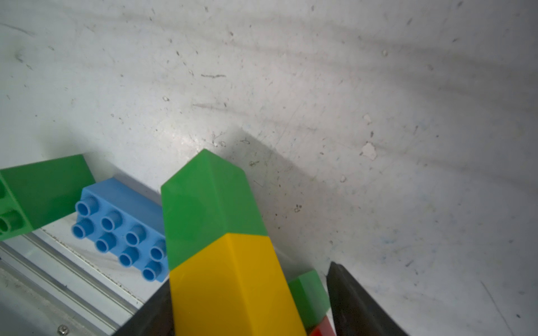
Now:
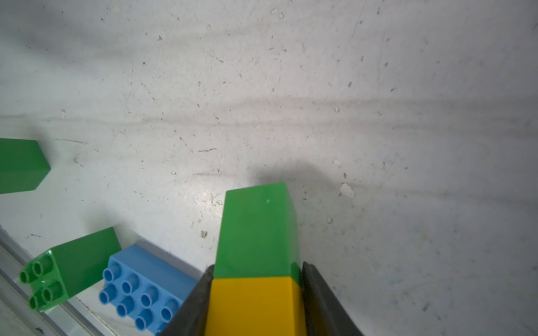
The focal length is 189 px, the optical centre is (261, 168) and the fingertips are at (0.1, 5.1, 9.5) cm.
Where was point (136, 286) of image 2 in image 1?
[119, 223]
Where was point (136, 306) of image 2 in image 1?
[119, 243]
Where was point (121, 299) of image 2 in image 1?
[100, 234]
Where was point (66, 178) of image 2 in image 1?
[7, 82]
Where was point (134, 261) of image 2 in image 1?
[115, 197]
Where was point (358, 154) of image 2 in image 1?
[393, 113]
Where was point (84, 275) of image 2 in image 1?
[49, 205]
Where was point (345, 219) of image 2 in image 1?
[360, 180]
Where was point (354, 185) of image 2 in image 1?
[378, 146]
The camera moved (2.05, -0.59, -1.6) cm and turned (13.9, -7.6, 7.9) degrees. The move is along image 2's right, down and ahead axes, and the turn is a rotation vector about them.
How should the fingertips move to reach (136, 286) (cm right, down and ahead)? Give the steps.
Same point in image 1: (119, 223)
Lens distortion: small
Without the rotation = (119, 223) rotated by (-13.9, 7.6, -7.9) degrees = (153, 289)
Disparity in x = 153 - 136 = 17 px
Pixels from centre = 153 - 261 = -108 px
Depth = (focal length * move right - pixels from centre * move ahead) / disparity = (189 * 2.05 - (-108) * (-1.6)) / 17 = (387.45 - 172.8) / 17 = 214.65 / 17 = 12.6 cm
Right of the camera: about -8.4 cm
Down from the camera: about 7.4 cm
From the fingertips = (right, down, depth) - fingertips = (-8.4, 7.4, 12.6) - (0.1, 5.1, 9.5) = (-8.5, 2.3, 3.1) cm
Would the fingertips close on that exact spot? no
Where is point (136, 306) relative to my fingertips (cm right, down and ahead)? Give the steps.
Same point in image 1: (119, 243)
Lens distortion: small
Without the rotation = (119, 243) rotated by (-13.9, 7.6, -7.9) degrees = (153, 312)
Disparity in x = 153 - 136 = 17 px
Pixels from centre = 153 - 261 = -108 px
Depth = (focal length * move right - pixels from centre * move ahead) / disparity = (189 * 2.05 - (-108) * (-1.6)) / 17 = (387.45 - 172.8) / 17 = 214.65 / 17 = 12.6 cm
Right of the camera: about -8.4 cm
Down from the camera: about 8.7 cm
From the fingertips = (right, down, depth) - fingertips = (-8.4, 8.7, 12.6) - (0.1, 5.1, 9.5) = (-8.5, 3.6, 3.1) cm
Would the fingertips close on that exact spot? no
